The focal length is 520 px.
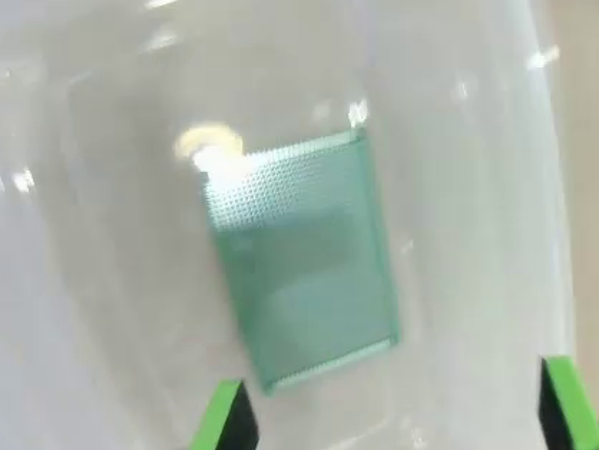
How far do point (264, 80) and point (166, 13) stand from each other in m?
0.06

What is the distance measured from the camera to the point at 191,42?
0.22 meters

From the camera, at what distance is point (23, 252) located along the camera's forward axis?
8.20 inches

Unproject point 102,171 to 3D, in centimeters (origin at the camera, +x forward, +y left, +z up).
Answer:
(21.4, 8.5, 2.3)

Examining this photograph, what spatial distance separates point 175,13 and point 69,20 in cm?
4.7

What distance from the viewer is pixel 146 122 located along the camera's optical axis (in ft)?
0.71

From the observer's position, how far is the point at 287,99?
0.24 meters

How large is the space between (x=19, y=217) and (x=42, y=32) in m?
0.08

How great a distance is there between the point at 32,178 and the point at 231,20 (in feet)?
0.37

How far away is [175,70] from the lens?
219 mm

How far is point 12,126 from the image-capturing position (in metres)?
0.20

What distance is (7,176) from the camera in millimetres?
200

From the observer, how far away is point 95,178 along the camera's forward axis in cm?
21.3

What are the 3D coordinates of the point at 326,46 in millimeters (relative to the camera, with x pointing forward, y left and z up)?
(245, -12, 87)

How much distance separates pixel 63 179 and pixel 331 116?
130 mm

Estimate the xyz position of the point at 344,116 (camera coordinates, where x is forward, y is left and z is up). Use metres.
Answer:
(0.255, -0.022, 0.054)

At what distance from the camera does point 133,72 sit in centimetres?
21.2

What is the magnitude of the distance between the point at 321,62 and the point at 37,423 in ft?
0.74
